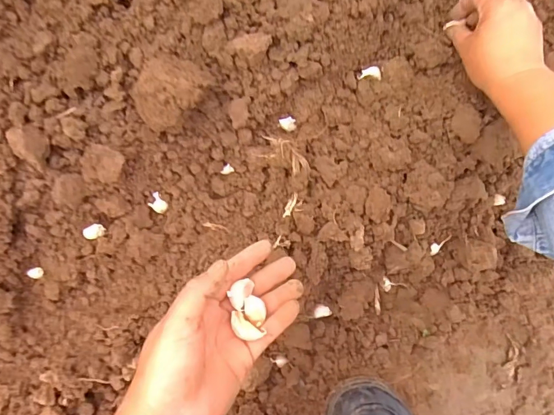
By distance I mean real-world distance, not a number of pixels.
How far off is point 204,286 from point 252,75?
0.743 feet

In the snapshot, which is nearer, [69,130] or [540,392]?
[69,130]

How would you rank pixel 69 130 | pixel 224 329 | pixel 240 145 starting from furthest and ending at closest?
1. pixel 240 145
2. pixel 69 130
3. pixel 224 329

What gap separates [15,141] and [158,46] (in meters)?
0.16

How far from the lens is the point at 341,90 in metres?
0.47

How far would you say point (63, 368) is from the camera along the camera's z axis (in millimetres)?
439

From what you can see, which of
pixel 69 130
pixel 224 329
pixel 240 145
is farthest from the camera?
pixel 240 145

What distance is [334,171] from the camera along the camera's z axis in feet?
1.48

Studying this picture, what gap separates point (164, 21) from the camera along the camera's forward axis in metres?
0.43

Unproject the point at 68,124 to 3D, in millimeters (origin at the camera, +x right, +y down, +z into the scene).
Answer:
(-199, -79, 417)

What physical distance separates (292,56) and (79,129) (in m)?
0.22

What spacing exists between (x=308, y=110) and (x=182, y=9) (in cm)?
16.2

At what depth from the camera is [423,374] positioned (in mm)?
485

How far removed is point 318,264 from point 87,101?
0.929ft

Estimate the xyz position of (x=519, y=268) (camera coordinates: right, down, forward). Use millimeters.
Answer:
(288, 73, 493)

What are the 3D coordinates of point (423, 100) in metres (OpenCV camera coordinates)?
(0.161, -0.118, 0.462)

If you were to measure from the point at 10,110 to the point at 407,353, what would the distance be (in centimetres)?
48.4

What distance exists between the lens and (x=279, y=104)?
454 millimetres

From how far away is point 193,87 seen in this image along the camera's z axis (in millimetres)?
388

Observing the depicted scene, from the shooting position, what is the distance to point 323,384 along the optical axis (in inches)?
19.27

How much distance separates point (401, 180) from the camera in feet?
1.48

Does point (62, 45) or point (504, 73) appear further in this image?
point (62, 45)
